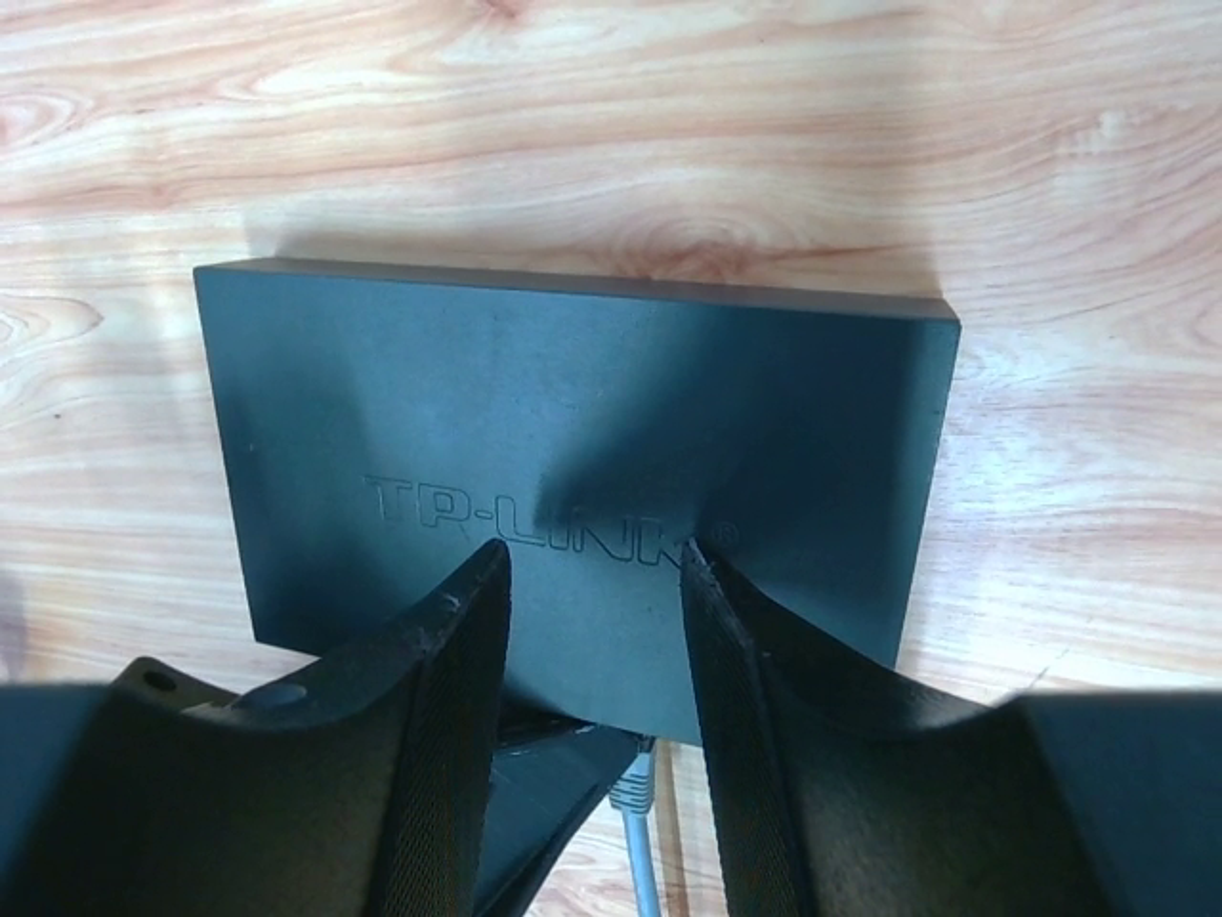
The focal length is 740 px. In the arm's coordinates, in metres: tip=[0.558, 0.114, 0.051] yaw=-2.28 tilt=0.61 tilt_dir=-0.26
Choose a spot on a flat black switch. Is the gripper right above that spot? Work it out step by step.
Flat black switch: pixel (575, 423)
Where the gripper would land: (605, 544)
Gap right in the picture: about -0.005 m
Gap up in the picture: about 0.026 m
Picture right, in the arm's axes = (cos(yaw), sin(yaw)) = (cos(-2.28), sin(-2.28)) = (-0.651, -0.759)
Picture up, in the arm's axes = (-sin(yaw), cos(yaw)) = (0.759, -0.651)
Move = gap right * picture right + gap up * picture up = -0.005 * (-0.651, -0.759) + 0.026 * (0.759, -0.651) = (0.023, -0.013) m
New position = tip + move = (0.558, 0.114) + (0.023, -0.013) = (0.581, 0.101) m
Length of the move = sqrt(0.023^2 + (-0.013)^2) = 0.026 m
Lined up (within 0.02 m)? 0.026 >= 0.02, so no
